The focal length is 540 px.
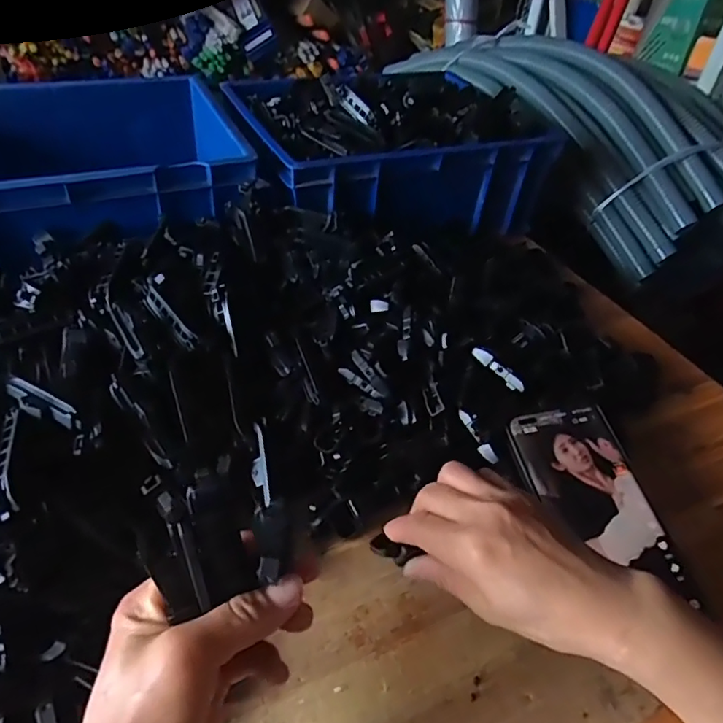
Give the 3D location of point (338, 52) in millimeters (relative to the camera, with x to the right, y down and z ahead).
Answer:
(-72, -986, 1712)

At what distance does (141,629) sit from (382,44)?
6.640 feet

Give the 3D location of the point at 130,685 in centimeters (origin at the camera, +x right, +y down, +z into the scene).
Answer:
(-8.6, 12.1, 20.1)

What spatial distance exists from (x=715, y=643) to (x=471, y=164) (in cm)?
49.2

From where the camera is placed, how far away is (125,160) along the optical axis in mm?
686

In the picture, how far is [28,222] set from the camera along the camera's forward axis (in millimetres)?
462

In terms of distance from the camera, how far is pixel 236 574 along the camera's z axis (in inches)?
8.98

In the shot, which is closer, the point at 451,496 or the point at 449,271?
the point at 451,496

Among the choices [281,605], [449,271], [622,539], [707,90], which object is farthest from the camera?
[707,90]

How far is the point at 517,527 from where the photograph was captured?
0.919 ft

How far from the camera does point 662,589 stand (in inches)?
10.62

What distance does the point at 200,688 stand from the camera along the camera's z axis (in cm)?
20.5

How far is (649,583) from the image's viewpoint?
271mm

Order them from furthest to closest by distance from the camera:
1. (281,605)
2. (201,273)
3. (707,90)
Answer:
(707,90), (201,273), (281,605)

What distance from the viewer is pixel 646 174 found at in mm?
735

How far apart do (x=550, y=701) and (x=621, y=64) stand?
2.800 ft

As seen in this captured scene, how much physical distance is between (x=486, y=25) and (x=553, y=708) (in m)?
1.933

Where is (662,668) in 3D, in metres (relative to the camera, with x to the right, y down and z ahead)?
(0.139, 0.142, 0.249)

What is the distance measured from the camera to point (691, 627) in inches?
10.17

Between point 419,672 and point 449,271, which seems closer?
point 419,672

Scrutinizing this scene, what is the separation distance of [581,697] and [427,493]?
0.141 m

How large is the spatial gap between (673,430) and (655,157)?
46.5cm

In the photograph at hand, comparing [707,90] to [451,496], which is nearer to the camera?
[451,496]
